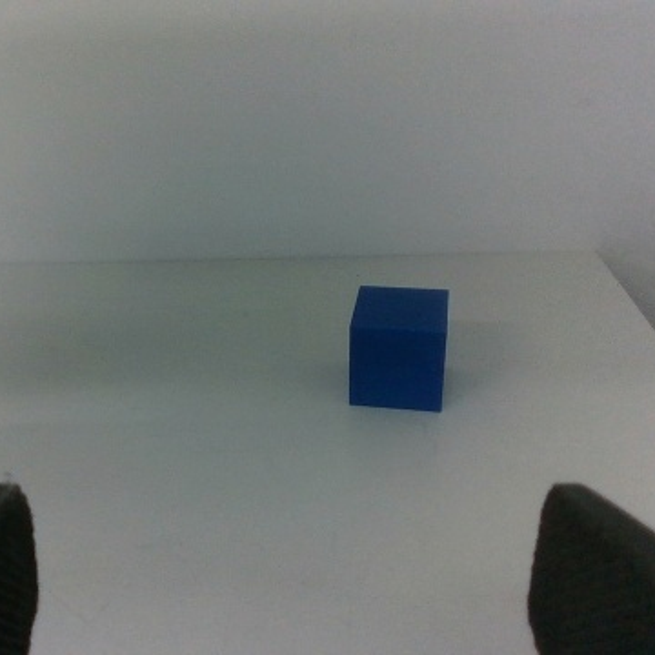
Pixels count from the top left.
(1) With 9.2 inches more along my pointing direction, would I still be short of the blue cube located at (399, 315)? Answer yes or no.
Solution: yes
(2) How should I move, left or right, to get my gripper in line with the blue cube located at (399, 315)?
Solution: right
